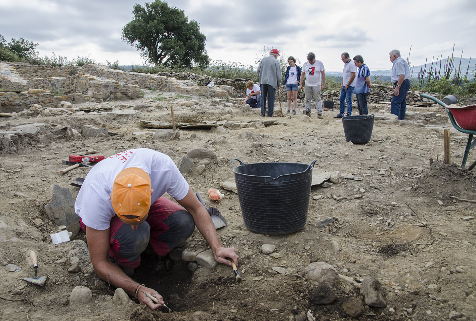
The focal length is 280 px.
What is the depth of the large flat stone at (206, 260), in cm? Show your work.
Endpoints: (204, 251), (212, 269)
Physical size: about 15.2 cm
Size in pixels = sqrt((212 - 204)^2 + (269 - 251)^2) = 20 px
Distance = focal length * physical size / size in pixels = 280 * 15.2 / 20 = 212.8 cm
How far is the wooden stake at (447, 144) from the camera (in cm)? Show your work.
Endpoints: (446, 128), (447, 163)
Physical size: about 34.8 cm
Size in pixels = sqrt((447 - 446)^2 + (163 - 128)^2) = 35 px
Distance = focal length * physical size / size in pixels = 280 * 34.8 / 35 = 278.4 cm
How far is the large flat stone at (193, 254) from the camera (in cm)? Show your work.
Endpoints: (183, 250), (204, 250)
Physical size: about 17.2 cm
Size in pixels = 204 - 183 = 21 px
Distance = focal length * physical size / size in pixels = 280 * 17.2 / 21 = 229.3 cm
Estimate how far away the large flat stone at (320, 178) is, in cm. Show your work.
Endpoints: (312, 173), (331, 173)
Physical size: about 22.0 cm
Size in pixels = 331 - 312 = 19 px
Distance = focal length * physical size / size in pixels = 280 * 22.0 / 19 = 324.2 cm
